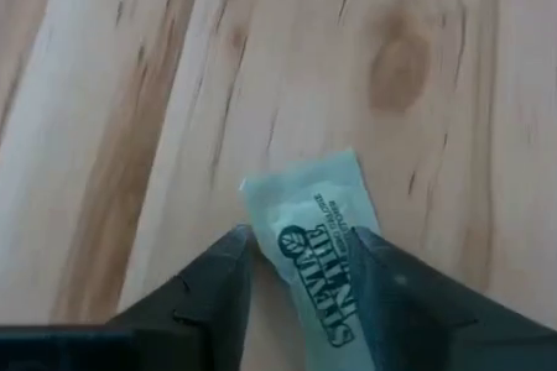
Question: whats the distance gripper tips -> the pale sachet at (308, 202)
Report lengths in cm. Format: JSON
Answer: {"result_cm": 1.8}

